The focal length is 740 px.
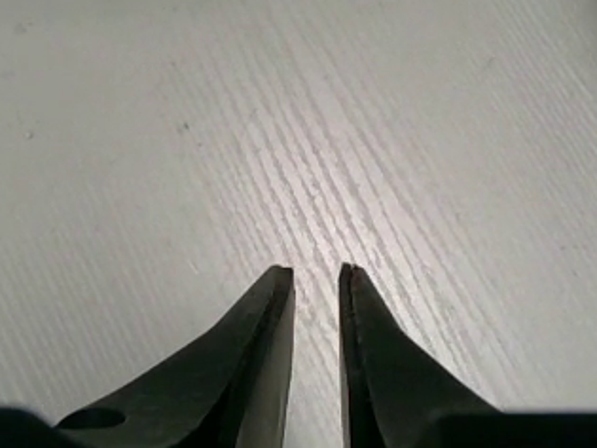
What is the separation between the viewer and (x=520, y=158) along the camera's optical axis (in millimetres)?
270

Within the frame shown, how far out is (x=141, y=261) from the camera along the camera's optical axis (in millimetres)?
257

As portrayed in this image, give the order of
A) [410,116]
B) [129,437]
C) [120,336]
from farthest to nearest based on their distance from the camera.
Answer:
[410,116] → [120,336] → [129,437]

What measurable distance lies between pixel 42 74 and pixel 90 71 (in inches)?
0.65

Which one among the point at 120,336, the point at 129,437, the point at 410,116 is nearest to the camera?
the point at 129,437

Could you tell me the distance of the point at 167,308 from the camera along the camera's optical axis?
0.835 feet

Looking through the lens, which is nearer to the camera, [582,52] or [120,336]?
[120,336]

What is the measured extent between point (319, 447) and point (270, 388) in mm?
147

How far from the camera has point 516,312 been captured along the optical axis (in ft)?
0.848

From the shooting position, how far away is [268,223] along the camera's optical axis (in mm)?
262

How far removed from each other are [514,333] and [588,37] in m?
0.120

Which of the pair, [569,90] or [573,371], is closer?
[573,371]

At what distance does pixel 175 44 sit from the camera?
0.274 meters

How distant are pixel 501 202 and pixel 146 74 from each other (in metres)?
0.137

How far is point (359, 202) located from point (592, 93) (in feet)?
0.331

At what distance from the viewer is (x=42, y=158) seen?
0.865 ft

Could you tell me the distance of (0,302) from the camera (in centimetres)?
25.3

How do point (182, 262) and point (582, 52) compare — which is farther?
point (582, 52)

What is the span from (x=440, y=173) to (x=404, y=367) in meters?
0.181

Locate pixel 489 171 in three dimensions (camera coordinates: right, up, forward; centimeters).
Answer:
(7.0, 1.9, 26.9)

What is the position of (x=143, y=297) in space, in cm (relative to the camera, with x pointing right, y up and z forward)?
(-5.2, -2.4, 25.5)

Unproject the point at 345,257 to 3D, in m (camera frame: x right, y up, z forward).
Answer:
(0.017, -0.011, 0.260)

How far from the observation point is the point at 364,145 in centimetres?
26.9
